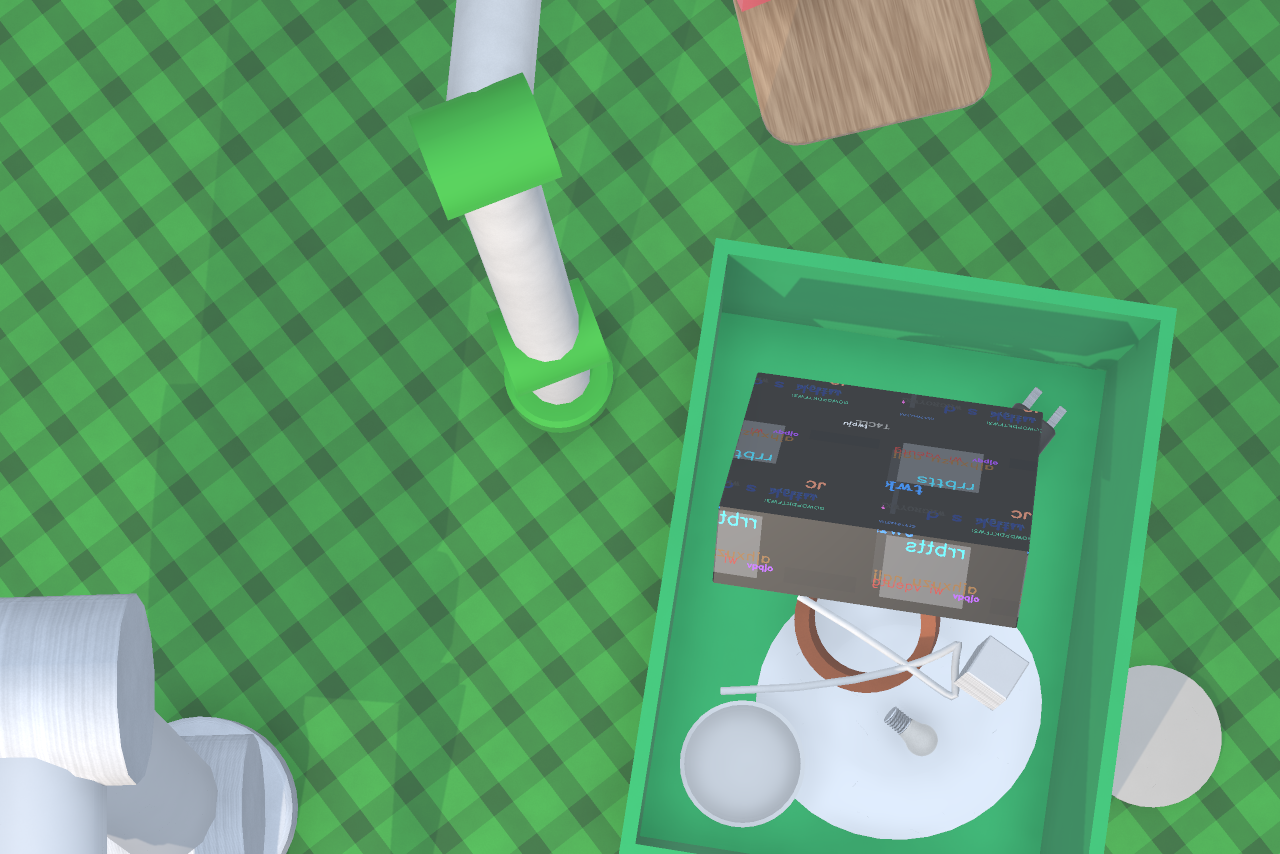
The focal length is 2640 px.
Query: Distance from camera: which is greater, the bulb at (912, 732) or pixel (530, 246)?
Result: the bulb at (912, 732)
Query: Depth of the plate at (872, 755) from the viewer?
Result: around 6.0 feet
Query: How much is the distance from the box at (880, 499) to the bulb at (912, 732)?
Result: around 0.7 feet
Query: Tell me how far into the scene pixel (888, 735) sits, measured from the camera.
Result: around 6.0 feet
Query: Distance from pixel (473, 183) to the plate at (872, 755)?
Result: around 2.1 feet
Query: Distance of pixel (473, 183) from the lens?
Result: around 4.5 feet
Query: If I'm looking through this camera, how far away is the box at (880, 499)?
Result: around 5.5 feet
